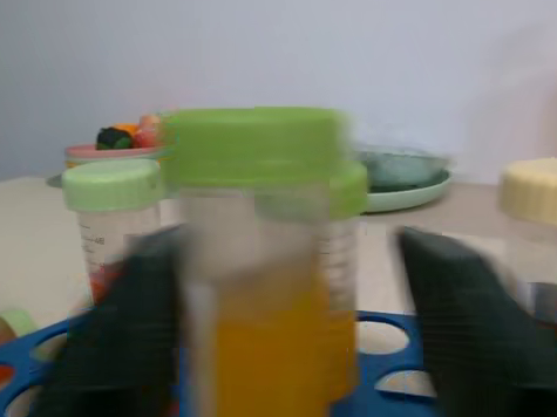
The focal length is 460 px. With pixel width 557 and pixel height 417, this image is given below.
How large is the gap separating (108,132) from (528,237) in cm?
69.3

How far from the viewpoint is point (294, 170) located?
0.247 ft

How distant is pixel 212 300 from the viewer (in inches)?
3.16

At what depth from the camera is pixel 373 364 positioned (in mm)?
159

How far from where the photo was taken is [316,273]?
0.085m

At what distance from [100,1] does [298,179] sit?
34.41 inches

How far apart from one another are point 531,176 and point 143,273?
0.338 feet

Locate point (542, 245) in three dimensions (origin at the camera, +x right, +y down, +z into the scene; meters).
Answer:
(0.068, 0.010, 0.124)

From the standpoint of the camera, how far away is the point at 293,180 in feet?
0.248

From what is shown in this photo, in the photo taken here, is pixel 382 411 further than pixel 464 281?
Yes

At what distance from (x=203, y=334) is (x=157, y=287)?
0.014 meters

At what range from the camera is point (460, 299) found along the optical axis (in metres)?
0.074

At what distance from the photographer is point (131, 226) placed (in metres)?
0.152

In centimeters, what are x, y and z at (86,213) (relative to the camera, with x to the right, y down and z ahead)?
(-6.4, 0.2, 15.0)

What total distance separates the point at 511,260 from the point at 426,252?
63 mm

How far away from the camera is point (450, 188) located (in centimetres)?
57.3

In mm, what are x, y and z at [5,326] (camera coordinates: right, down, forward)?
(-146, 63, 237)

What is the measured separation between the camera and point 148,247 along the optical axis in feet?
0.268

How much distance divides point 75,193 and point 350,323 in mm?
98
